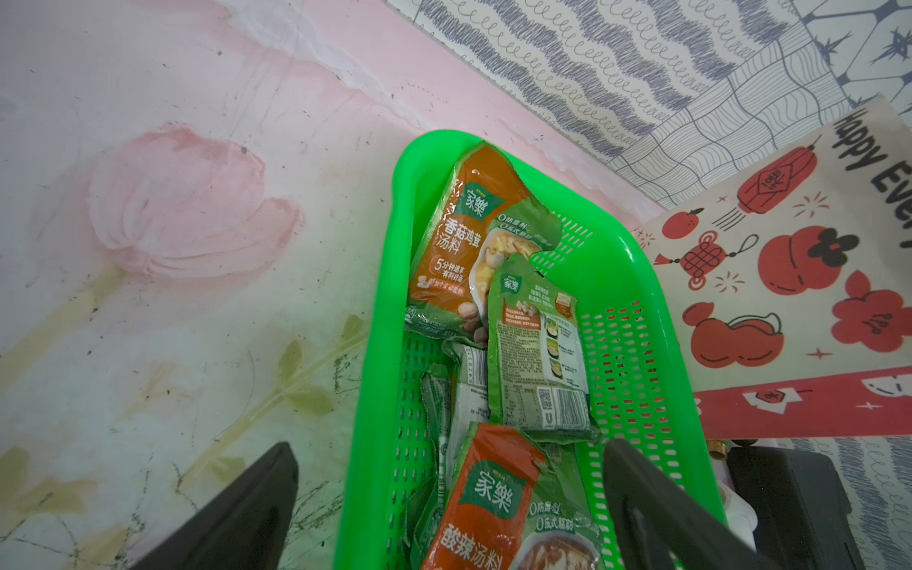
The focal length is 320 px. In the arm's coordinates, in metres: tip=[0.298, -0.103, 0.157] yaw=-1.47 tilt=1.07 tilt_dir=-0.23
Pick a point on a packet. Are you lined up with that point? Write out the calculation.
Packet: pixel (492, 222)
Where the gripper would land, going straight down: (394, 461)
Gap right in the image ≈ 0.086 m
Gap up in the image ≈ 0.168 m
Image right, in the arm's axes = (cos(yaw), sin(yaw)) = (cos(-1.47), sin(-1.47)) = (0.101, -0.995)
Image up, in the arm's axes = (-sin(yaw), cos(yaw)) = (0.995, 0.101)
Move = gap right * image right + gap up * image up = 0.086 * (0.101, -0.995) + 0.168 * (0.995, 0.101) = (0.176, -0.069) m
Goal = tip + move = (0.298, -0.103) + (0.176, -0.069) = (0.474, -0.172) m
Length of the move = sqrt(0.176^2 + (-0.069)^2) = 0.189 m
Lined up (within 0.02 m)? 0.189 >= 0.02, so no
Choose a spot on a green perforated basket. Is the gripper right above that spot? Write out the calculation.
Green perforated basket: pixel (644, 408)
Where the gripper would land, going straight down: (394, 461)
Gap right in the image ≈ 0.228 m
Gap up in the image ≈ 0.037 m
Image right, in the arm's axes = (cos(yaw), sin(yaw)) = (cos(-1.47), sin(-1.47)) = (0.101, -0.995)
Image up, in the arm's axes = (-sin(yaw), cos(yaw)) = (0.995, 0.101)
Move = gap right * image right + gap up * image up = 0.228 * (0.101, -0.995) + 0.037 * (0.995, 0.101) = (0.060, -0.223) m
Goal = tip + move = (0.298, -0.103) + (0.060, -0.223) = (0.358, -0.326) m
Length of the move = sqrt(0.060^2 + (-0.223)^2) = 0.231 m
Lined up (within 0.02 m)? 0.231 >= 0.02, so no
